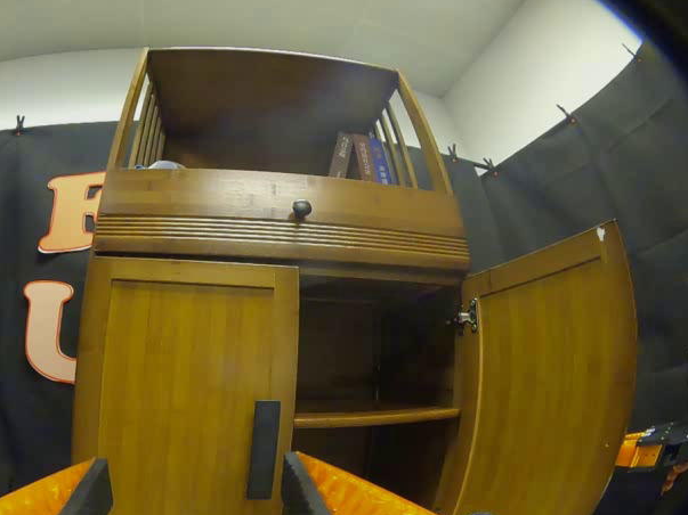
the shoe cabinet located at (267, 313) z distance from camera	46.2 centimeters
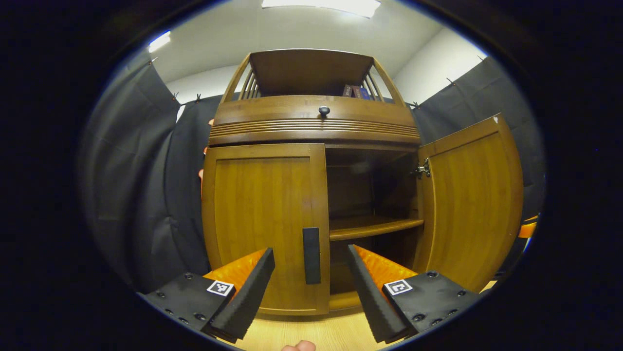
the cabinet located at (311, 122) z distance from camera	35.5 centimeters
